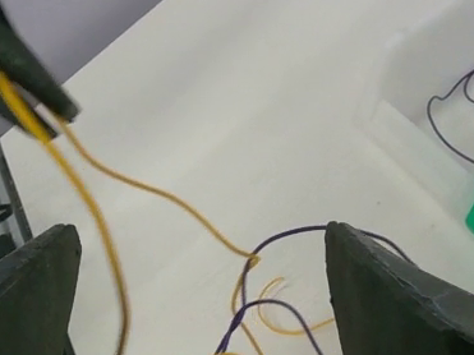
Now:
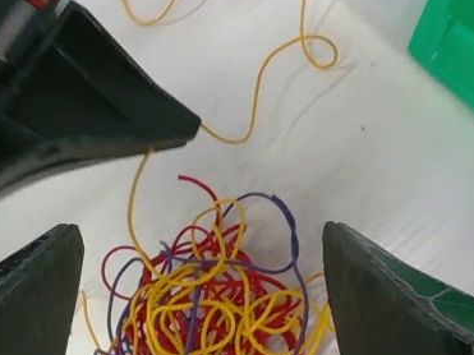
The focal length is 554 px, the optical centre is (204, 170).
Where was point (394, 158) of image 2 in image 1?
hidden
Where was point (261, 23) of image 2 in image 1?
[338, 182]
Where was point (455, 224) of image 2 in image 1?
out of view
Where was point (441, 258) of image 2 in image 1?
out of view
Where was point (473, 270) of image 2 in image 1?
out of view
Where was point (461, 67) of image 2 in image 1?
out of view
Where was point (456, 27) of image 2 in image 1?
out of view
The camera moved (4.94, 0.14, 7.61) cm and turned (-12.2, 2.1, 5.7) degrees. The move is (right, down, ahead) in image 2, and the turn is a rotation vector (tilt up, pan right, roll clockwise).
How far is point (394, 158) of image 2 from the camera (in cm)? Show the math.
In image 1: hidden, so can't triangulate
Estimated depth ≈ 28.3 cm
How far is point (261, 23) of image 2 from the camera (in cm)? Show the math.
In image 1: (338, 182)
Lens distortion: small
Without the rotation = (338, 182) rotated by (12.2, -2.1, -5.7) degrees = (314, 51)
Shift in x = 314 − 261 = 53 px
Pixels from centre = 314 − 204 = 110 px
Depth = (focal length × move right − pixels from centre × move ahead) ÷ shift = (554 × 4.94 − 110 × 7.61) ÷ 53 = (2736.76 − 837.1) ÷ 53 = 1899.66 ÷ 53 = 35.8 cm
